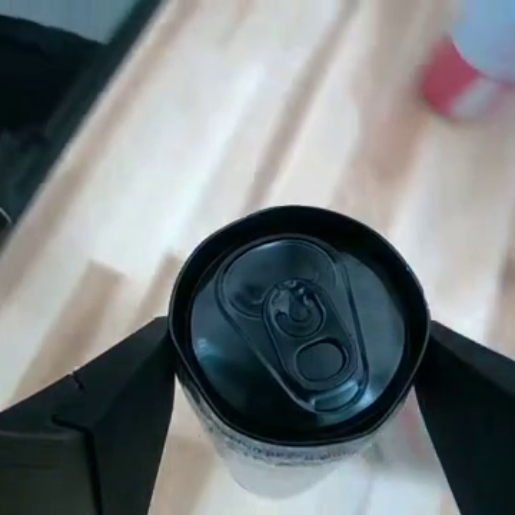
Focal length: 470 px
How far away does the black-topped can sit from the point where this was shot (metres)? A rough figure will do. 0.10
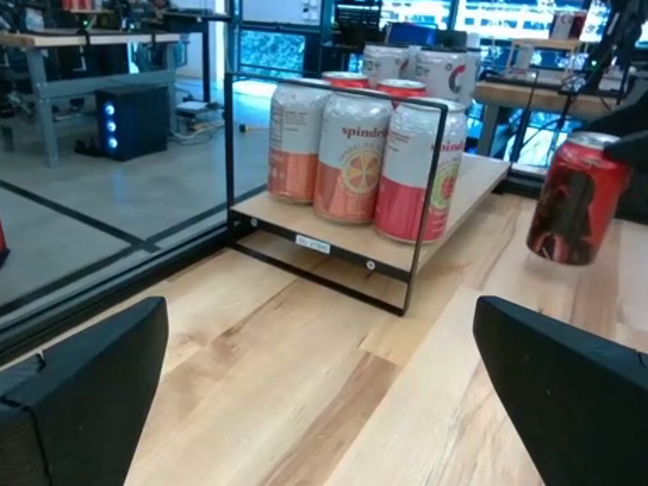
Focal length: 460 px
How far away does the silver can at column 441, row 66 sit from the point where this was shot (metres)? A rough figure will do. 0.49
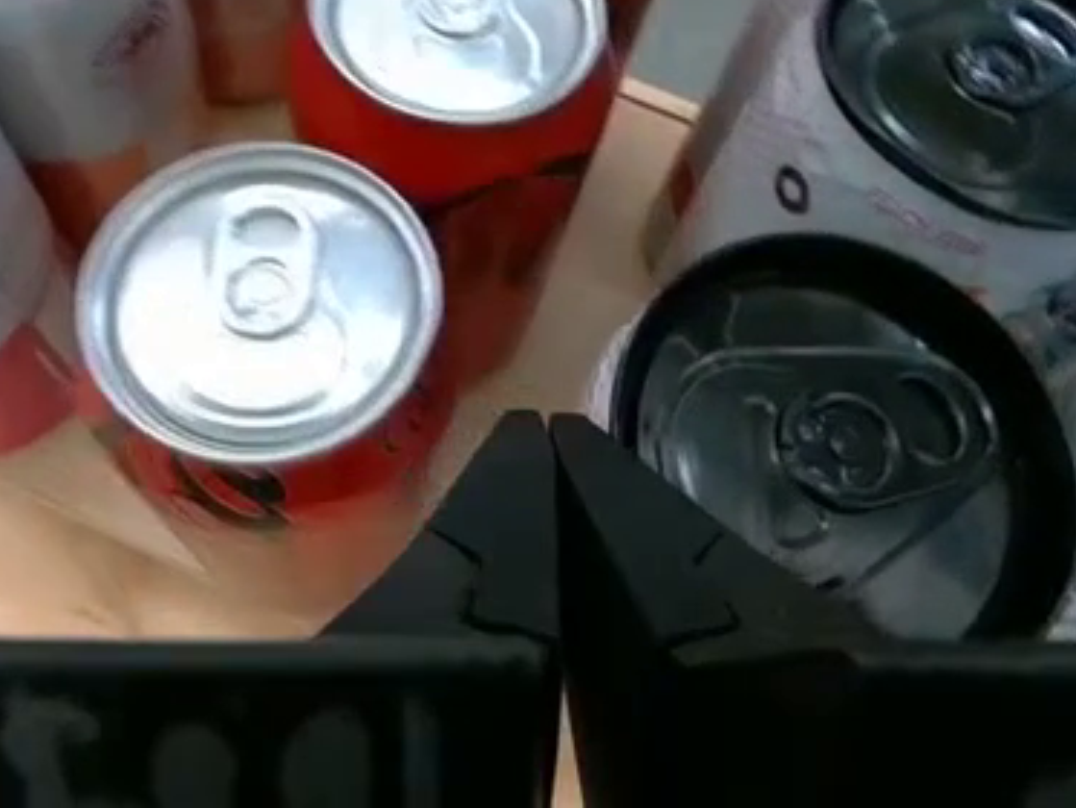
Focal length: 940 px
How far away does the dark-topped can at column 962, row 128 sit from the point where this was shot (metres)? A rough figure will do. 0.14
